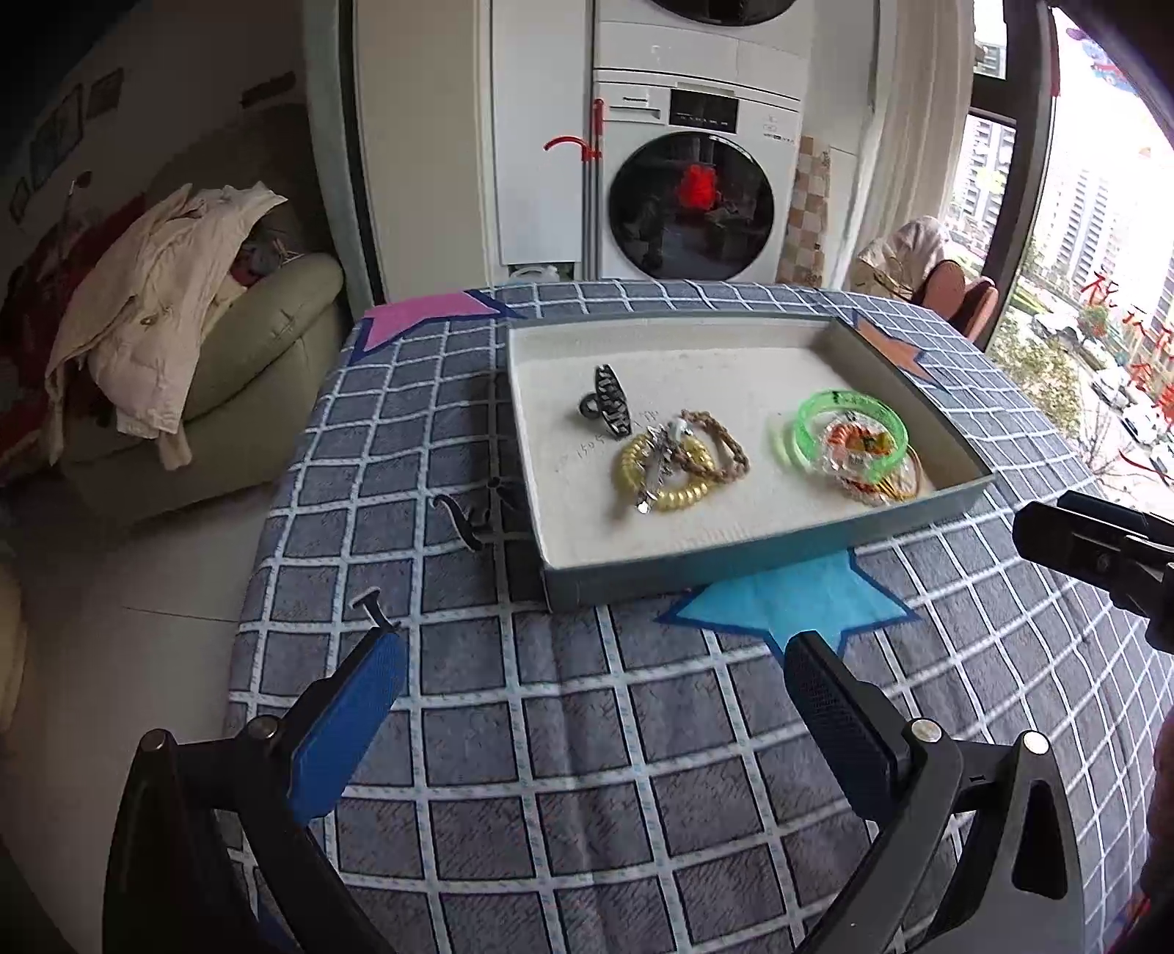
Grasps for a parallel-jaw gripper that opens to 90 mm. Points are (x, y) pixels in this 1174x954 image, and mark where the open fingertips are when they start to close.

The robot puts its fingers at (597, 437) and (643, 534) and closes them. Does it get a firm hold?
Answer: No

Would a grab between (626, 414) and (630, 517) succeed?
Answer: No

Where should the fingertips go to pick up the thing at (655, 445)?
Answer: [[656, 424], [732, 508]]

